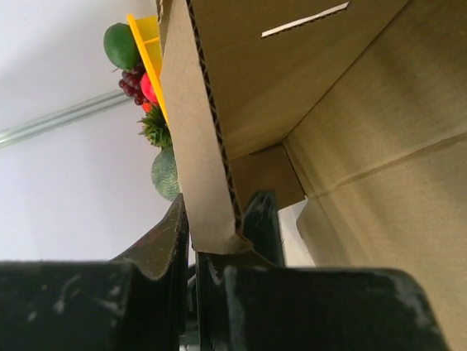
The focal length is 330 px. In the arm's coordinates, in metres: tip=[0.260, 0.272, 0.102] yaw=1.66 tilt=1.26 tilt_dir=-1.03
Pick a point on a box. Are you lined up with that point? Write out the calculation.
Box: at (313, 78)
Spot straight below the gripper: (367, 136)
Offset right in the picture: about -0.033 m
Offset up in the picture: about 0.012 m
Picture right, in the arm's axes = (cos(yaw), sin(yaw)) = (cos(1.66), sin(1.66)) = (-0.089, 0.996)
Picture up, in the arm's axes = (-sin(yaw), cos(yaw)) = (-0.996, -0.089)
Move = offset right * picture right + offset up * picture up = -0.033 * (-0.089, 0.996) + 0.012 * (-0.996, -0.089) = (-0.009, -0.034) m
Target = tip + move = (0.260, 0.272) + (-0.009, -0.034) = (0.251, 0.238) m
Length of the move = sqrt((-0.009)^2 + (-0.034)^2) = 0.035 m
Lined up (within 0.02 m)? 0.035 >= 0.02, so no
